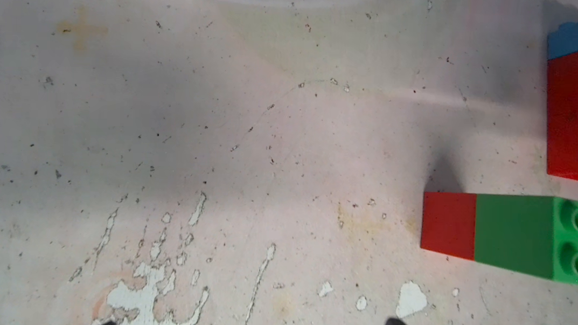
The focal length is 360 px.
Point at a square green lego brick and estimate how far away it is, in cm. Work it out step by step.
Position in the image: (548, 237)
Edge pixels: (542, 276), (555, 197)
Span in pixels = √((555 - 542)² + (276 - 197)²) = 80 px
Physical span ≈ 3.1 cm
Depth = focal length · physical span / span in pixels = 360 · 3.1 / 80 = 13.9 cm
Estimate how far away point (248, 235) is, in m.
0.195
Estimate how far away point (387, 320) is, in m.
0.206
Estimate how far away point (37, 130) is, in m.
0.179
